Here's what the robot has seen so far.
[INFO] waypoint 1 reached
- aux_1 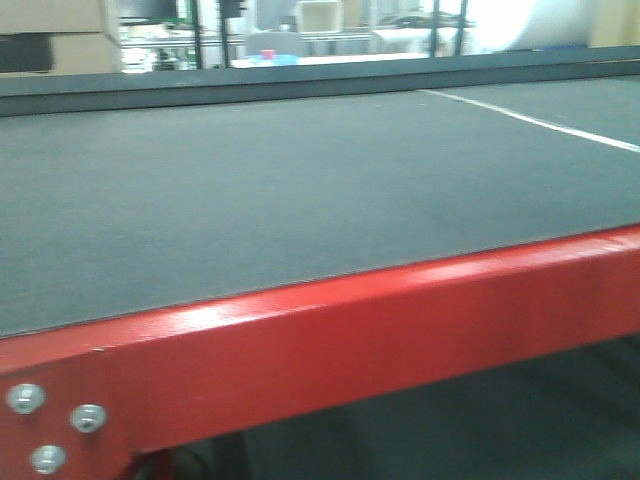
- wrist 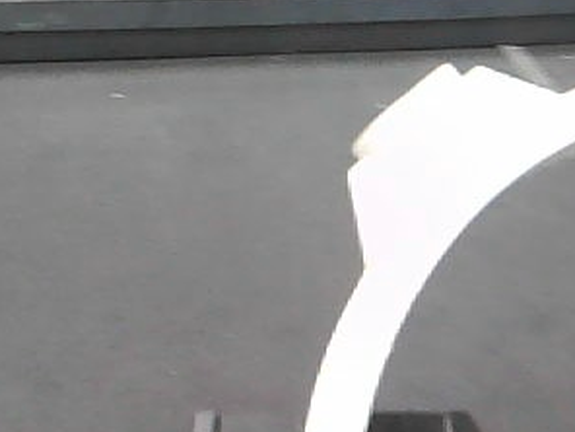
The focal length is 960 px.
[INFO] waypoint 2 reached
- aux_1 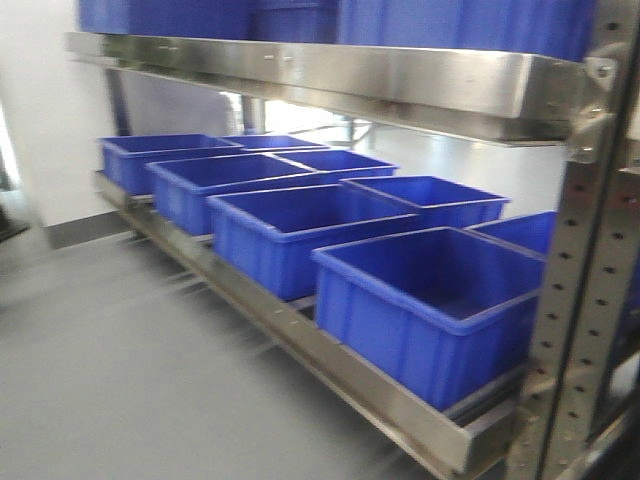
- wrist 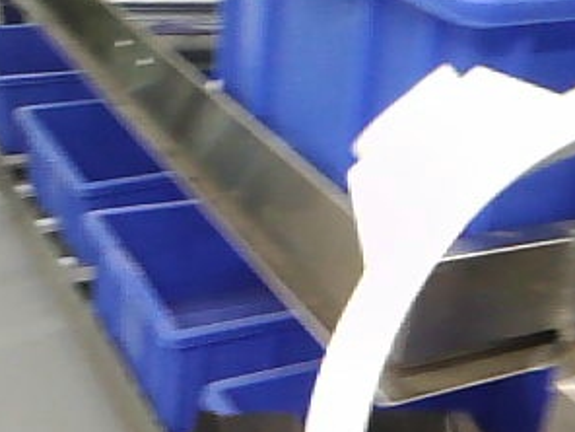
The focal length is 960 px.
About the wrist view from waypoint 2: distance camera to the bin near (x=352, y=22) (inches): 25
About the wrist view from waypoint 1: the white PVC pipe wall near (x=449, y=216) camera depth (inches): 5
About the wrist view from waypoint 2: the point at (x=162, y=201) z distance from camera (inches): 61
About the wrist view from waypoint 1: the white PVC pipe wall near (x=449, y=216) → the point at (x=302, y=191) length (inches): 31
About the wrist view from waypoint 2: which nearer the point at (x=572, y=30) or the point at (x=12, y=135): point at (x=572, y=30)
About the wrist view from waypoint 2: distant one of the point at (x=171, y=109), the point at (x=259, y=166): point at (x=171, y=109)
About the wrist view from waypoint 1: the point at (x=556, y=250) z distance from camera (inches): 32
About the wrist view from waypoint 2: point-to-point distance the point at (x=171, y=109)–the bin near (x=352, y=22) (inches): 9
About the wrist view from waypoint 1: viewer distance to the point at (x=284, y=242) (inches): 33
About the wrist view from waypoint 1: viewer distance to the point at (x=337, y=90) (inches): 45
